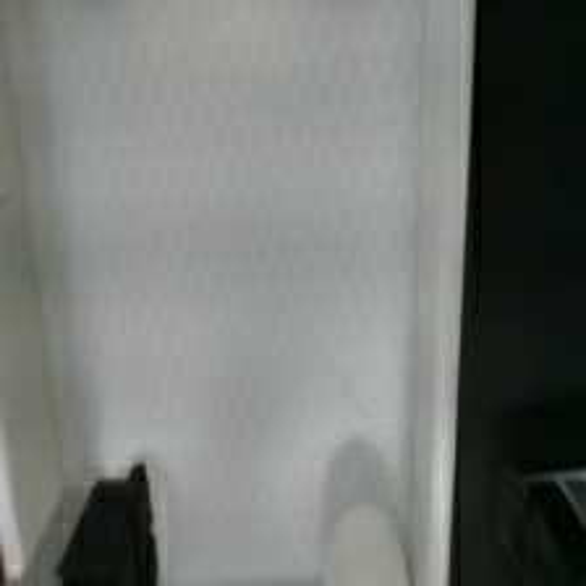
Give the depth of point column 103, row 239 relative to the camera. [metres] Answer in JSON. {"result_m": 0.153}
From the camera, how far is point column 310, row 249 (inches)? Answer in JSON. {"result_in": 6.0}
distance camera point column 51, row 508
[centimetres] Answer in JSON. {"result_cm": 16.4}
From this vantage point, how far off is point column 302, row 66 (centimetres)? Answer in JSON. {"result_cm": 14.1}
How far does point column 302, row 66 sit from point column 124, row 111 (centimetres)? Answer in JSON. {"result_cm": 6.3}
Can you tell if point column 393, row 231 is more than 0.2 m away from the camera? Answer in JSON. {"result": false}
